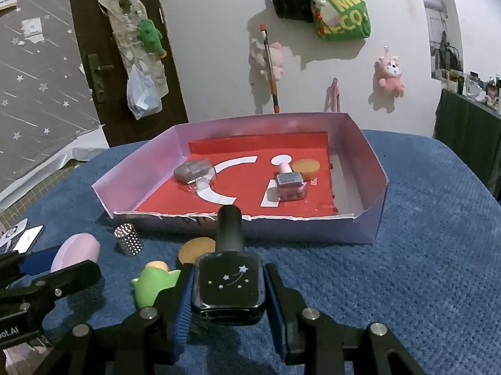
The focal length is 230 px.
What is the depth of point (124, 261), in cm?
23.7
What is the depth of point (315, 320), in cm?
7.1
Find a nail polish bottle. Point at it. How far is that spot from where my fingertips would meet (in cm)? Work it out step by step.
Where the fingertips would meet: pixel (230, 275), depth ≈ 12.9 cm
Nail polish bottle: pixel (291, 186), depth ≈ 25.5 cm
Ahead = object depth − fingertip depth = 25.5 − 12.9 = 12.6 cm
Right of the fingertips ≈ 7.1 cm
Down from the fingertips ≈ -6.4 cm
Total distance = √(ahead² + right² + down²) = √(12.6² + 7.1² + (-6.4)²) = 15.8 cm
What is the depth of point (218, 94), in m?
1.469
